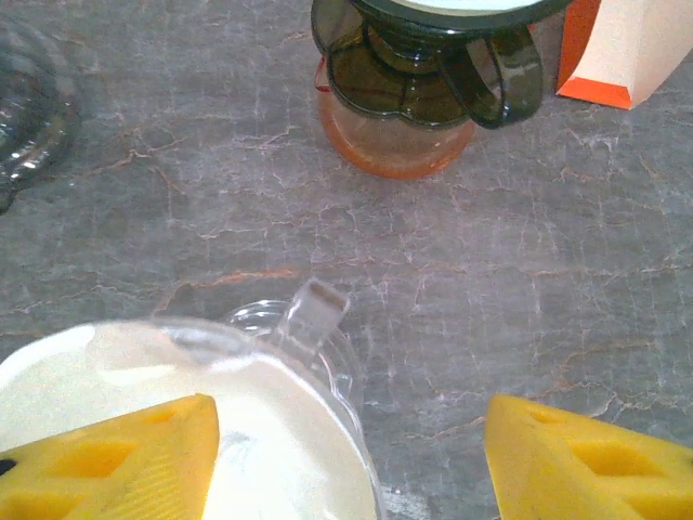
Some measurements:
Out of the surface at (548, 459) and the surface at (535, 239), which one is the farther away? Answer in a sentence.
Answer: In this photo, of the surface at (548, 459) and the surface at (535, 239), the more distant one is the surface at (535, 239).
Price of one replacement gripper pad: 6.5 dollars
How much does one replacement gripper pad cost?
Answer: 6.5 dollars
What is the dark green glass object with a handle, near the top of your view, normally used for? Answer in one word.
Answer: Drinking
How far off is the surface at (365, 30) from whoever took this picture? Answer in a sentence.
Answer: From the lens, the surface at (365, 30) is about 19.1 centimetres away.
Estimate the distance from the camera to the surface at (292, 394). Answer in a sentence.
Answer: The camera sees the surface at (292, 394) at a depth of 9.2 centimetres.
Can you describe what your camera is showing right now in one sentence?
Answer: Two yellow gripper fingers reach over a grey veined surface holding clear and dark green glassware with handles, some of it with a white top or contents, and part of an orange and cream object in a corner.
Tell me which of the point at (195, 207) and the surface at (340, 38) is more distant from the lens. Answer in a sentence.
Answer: Given the point at (195, 207) and the surface at (340, 38), the farther one from the lens is the point at (195, 207).
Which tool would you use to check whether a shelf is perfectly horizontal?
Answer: A spirit level
